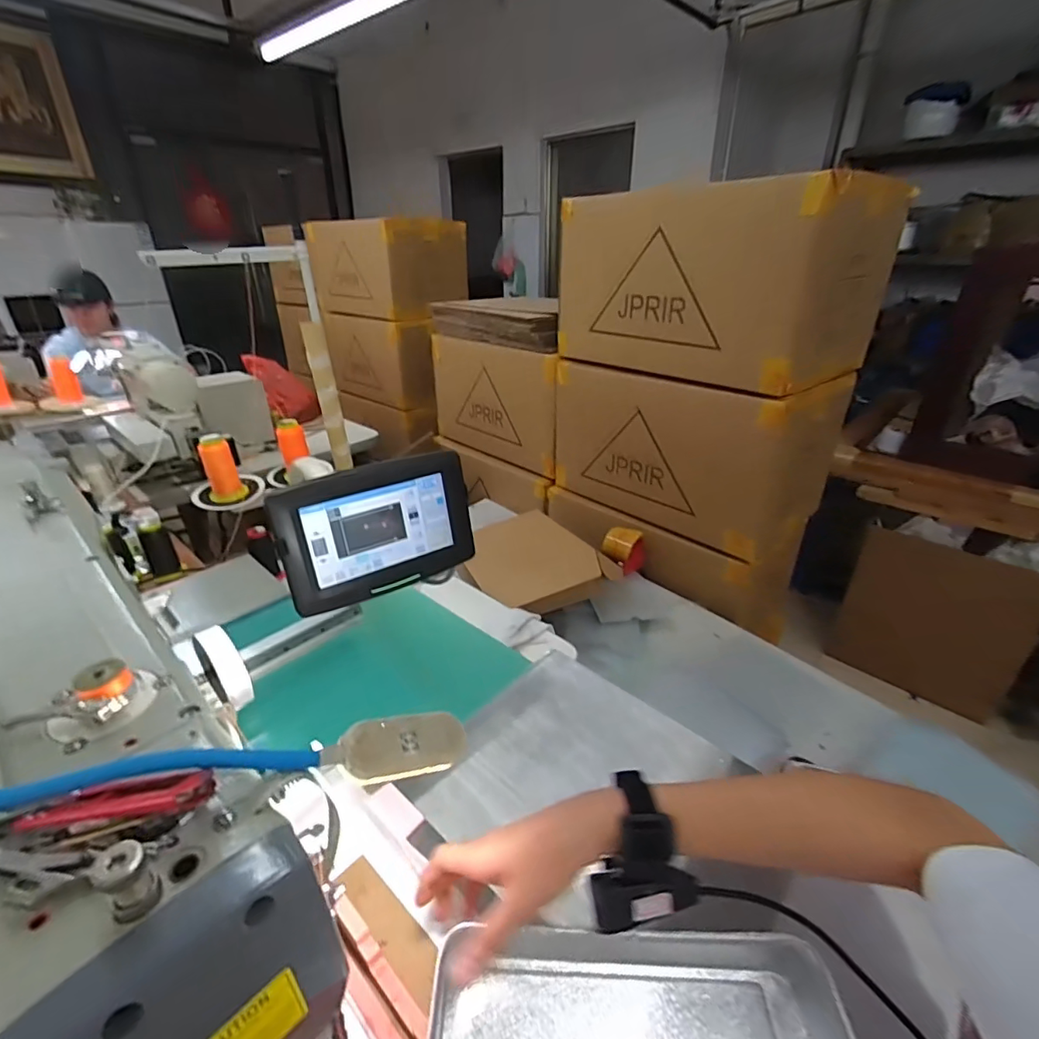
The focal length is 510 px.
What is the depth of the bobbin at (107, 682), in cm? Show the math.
Edges: (72, 691), (133, 673)
True size ≈ 3.7 cm
Size in pixels = √((133 - 72)² + (691 - 673)²) = 64 px
Distance = focal length × true size / size in pixels = 510 × 3.7 / 64 = 29.5 cm
